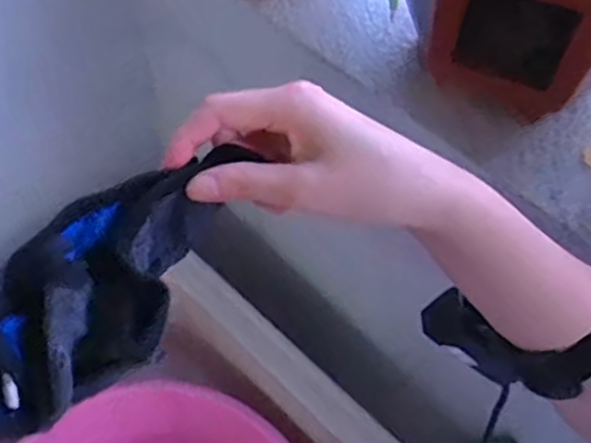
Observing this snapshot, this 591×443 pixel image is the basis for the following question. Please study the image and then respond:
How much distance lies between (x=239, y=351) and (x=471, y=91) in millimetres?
450

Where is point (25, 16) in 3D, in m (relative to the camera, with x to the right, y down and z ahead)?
(-0.295, -0.224, 0.734)

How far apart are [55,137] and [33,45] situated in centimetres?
13.4

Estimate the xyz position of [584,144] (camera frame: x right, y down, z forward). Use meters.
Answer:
(0.226, -0.062, 0.577)

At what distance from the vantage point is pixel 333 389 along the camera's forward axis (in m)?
0.815

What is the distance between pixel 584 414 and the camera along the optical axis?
43.6 cm

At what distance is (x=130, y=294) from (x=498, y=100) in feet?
1.173

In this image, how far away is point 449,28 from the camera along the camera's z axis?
0.513m

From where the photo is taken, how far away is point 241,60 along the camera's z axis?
2.407 feet

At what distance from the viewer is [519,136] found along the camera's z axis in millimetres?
573

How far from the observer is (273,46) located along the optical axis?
66.7 cm

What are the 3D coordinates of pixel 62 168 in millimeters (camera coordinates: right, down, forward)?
(-302, -68, 893)

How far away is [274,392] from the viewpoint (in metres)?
0.843

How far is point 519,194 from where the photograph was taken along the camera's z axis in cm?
55.4

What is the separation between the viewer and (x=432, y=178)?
341mm

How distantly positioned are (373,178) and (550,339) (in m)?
0.140

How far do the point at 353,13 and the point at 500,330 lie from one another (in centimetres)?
34.8

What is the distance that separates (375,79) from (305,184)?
0.295m
